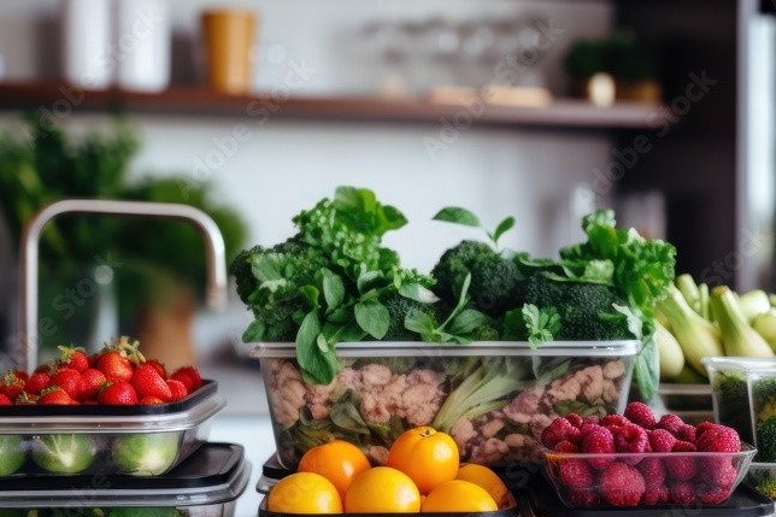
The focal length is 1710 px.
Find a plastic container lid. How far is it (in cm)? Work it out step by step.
Location: (466, 347)
Edges: (250, 354), (640, 347)
Apparent span = √((640 − 250)² + (354 − 347)²) = 390 px
Actual span ≈ 27.3 cm
Depth = focal length × actual span / apparent span = 1710 × 27.3 / 390 = 119.7 cm
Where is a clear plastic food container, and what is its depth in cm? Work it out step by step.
Location: (444, 395)
Edges: (270, 406), (628, 385)
Apparent span = √((628 − 270)² + (406 − 385)²) = 359 px
Actual span ≈ 25.3 cm
Depth = focal length × actual span / apparent span = 1710 × 25.3 / 359 = 120.5 cm
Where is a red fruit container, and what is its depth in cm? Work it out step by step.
Location: (646, 477)
Edges: (547, 477), (745, 473)
Apparent span = √((745 − 547)² + (477 − 473)²) = 198 px
Actual span ≈ 12.6 cm
Depth = focal length × actual span / apparent span = 1710 × 12.6 / 198 = 108.8 cm
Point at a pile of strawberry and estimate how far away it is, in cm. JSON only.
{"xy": [95, 381], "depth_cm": 116.2}
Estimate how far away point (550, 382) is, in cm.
121.0
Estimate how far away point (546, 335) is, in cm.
118.3
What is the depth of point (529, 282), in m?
1.22
